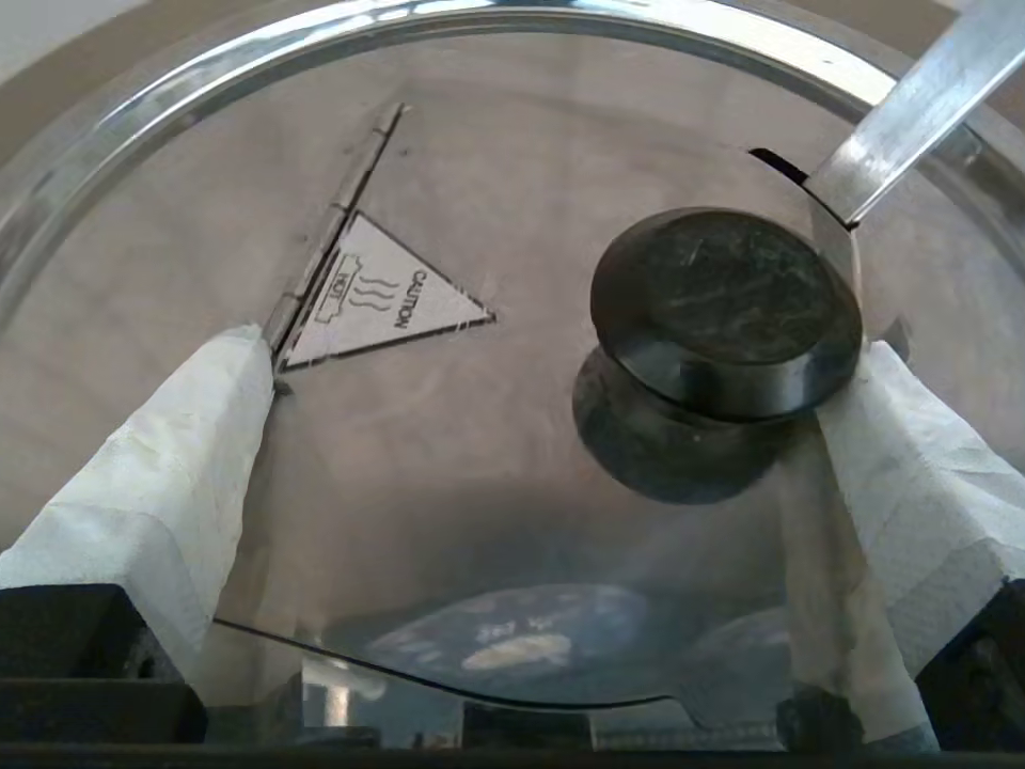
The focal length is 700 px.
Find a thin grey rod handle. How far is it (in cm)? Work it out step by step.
Position in the image: (924, 100)
Edge pixels: (917, 62), (967, 115)
Size in the image = √((967 - 917)² + (115 - 62)²) = 73 px
Physical size ≈ 1.5 cm
Depth = focal length × physical size / size in the image = 700 × 1.5 / 73 = 14.4 cm
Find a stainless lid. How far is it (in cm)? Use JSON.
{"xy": [485, 192], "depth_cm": 16.8}
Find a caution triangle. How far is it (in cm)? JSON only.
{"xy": [383, 294], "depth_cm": 15.3}
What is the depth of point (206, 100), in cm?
18.2
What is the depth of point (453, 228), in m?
0.163
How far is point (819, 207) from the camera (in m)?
0.165
